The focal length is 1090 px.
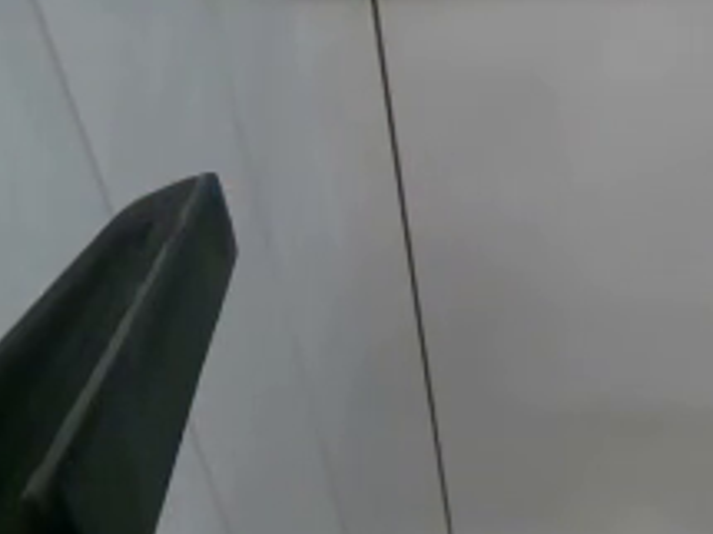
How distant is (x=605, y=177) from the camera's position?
488 mm

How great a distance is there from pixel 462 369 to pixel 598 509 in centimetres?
16.4

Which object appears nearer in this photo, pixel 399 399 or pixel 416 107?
pixel 416 107

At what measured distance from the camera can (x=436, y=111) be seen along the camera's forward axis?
0.47 metres

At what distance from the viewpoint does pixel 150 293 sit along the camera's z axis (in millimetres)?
113

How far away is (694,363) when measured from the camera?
0.57 metres

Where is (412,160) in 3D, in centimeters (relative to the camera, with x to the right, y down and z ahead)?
(2.8, -4.8, 49.1)

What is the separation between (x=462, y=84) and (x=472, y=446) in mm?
263

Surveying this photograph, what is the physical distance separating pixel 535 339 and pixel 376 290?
9.1cm

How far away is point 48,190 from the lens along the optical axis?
271mm

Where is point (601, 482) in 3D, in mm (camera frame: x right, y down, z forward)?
(154, 135, 660)

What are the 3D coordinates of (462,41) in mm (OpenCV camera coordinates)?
(45, -93, 444)

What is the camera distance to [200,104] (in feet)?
1.18

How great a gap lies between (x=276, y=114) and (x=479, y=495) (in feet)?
1.11

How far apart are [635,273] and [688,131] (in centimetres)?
9.2

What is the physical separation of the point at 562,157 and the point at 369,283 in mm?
123

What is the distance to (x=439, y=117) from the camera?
473 millimetres

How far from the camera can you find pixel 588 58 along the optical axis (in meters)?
0.44

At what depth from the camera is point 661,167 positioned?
48.1cm
